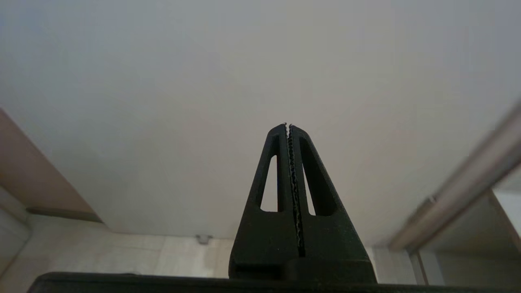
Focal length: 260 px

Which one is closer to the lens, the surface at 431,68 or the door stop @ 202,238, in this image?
the surface at 431,68
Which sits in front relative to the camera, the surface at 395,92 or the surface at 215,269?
the surface at 395,92
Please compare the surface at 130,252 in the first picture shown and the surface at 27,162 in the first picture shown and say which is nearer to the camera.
the surface at 27,162 in the first picture shown
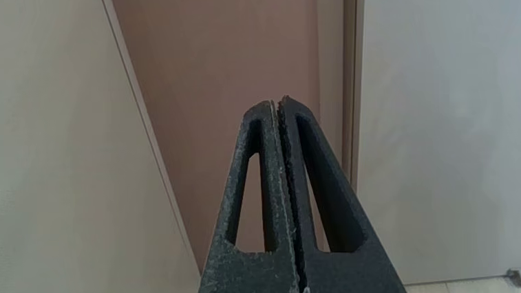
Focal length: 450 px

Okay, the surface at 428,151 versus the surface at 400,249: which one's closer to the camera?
the surface at 428,151
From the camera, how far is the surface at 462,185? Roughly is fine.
0.72 m
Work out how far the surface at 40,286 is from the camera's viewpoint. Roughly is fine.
0.33 m
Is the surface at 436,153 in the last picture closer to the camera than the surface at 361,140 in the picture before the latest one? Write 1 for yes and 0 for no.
0
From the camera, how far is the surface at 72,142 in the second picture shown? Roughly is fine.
0.40 m
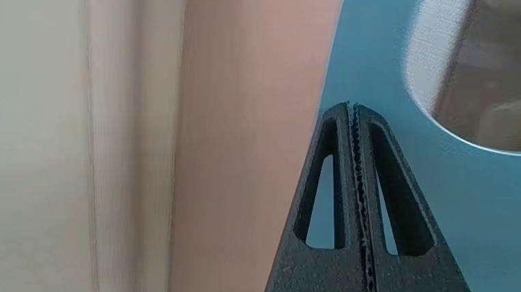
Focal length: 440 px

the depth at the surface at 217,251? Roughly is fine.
0.52 m
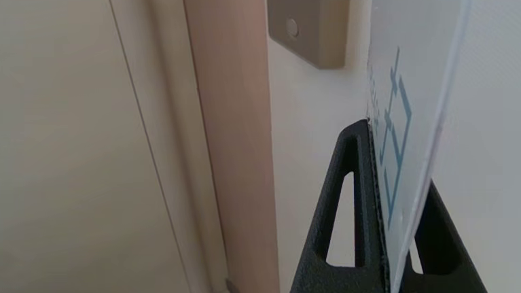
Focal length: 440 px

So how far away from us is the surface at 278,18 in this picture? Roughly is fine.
0.35 m
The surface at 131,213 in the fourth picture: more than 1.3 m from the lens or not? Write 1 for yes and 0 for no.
0
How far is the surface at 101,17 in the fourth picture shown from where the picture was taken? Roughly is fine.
0.64 m
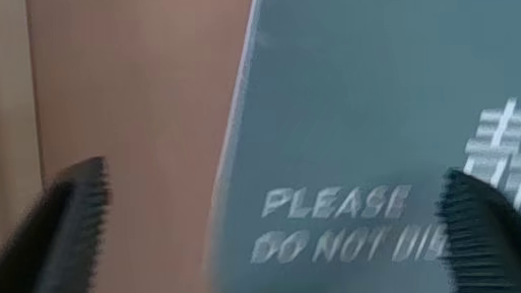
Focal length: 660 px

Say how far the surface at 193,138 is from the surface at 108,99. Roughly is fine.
0.11 m
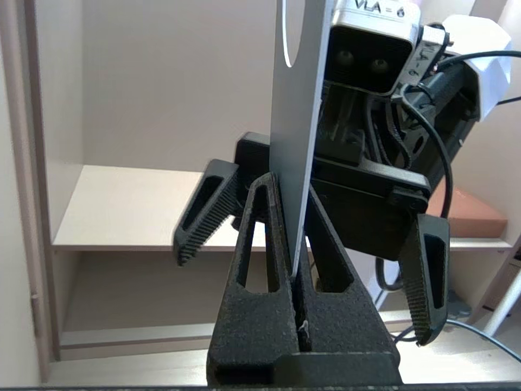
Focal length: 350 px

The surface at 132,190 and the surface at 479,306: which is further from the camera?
the surface at 479,306
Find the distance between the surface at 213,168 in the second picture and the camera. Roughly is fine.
0.78 m
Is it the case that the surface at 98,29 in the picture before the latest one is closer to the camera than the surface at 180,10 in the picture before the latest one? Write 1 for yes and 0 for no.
0
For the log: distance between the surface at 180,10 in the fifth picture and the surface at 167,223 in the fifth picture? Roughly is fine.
0.17 m
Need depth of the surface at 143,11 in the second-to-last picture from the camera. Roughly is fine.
0.44 m
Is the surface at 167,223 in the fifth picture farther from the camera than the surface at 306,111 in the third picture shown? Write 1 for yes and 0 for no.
1
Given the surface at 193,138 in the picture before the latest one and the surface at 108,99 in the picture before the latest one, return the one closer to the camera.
the surface at 193,138 in the picture before the latest one
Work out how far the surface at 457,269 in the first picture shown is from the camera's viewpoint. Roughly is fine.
0.77 m
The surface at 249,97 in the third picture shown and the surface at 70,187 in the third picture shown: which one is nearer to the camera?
the surface at 249,97 in the third picture shown
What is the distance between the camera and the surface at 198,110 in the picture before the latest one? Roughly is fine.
0.42 m
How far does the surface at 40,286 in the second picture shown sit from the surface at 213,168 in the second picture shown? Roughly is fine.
0.46 m
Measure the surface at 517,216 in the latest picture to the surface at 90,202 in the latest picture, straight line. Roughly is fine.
1.38 m
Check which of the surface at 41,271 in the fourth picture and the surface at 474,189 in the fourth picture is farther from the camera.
the surface at 41,271 in the fourth picture
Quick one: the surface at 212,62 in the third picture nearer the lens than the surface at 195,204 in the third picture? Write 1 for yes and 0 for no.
1
